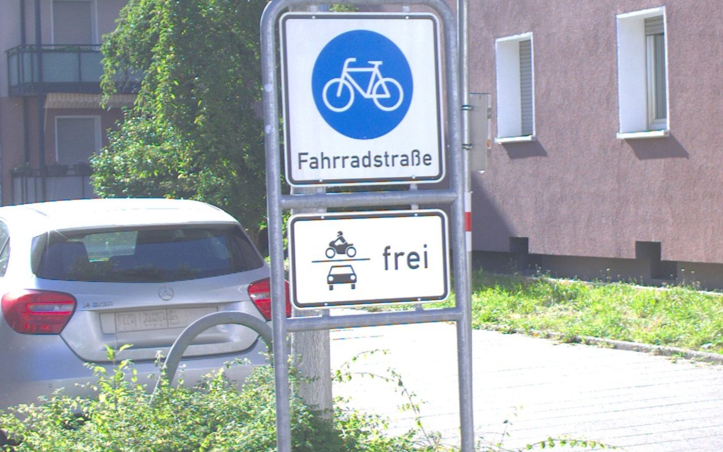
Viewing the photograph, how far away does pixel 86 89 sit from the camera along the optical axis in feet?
141

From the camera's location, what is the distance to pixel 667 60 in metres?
21.2

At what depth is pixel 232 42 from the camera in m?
25.6

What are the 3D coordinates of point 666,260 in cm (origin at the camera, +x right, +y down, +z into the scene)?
(350, 39, 2107)

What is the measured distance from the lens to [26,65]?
43.7m

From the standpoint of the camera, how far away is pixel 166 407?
26.2ft

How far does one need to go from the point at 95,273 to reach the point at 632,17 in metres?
12.8

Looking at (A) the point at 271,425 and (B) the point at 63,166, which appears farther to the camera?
(B) the point at 63,166

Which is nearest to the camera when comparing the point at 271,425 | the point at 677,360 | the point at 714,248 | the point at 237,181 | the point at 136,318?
the point at 271,425

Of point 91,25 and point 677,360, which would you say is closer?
point 677,360

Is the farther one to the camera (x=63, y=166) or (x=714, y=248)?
(x=63, y=166)

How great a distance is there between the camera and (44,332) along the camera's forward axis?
31.2 ft

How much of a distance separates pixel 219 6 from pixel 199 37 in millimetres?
688

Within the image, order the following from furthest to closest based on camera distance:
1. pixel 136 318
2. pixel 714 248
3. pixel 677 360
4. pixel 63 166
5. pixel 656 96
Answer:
pixel 63 166
pixel 656 96
pixel 714 248
pixel 677 360
pixel 136 318

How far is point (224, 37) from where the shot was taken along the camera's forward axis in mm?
25757

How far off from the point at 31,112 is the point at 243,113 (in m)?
19.4

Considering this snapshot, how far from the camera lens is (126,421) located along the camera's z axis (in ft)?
26.3

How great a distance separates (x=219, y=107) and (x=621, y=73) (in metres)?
6.32

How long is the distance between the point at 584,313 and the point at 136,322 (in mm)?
9464

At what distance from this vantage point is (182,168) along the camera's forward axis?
27.8m

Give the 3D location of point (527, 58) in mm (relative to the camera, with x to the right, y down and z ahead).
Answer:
(2189, -2190, 24231)

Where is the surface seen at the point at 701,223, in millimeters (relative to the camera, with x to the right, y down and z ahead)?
(3680, -32, 19902)

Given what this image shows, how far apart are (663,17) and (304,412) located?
14981mm
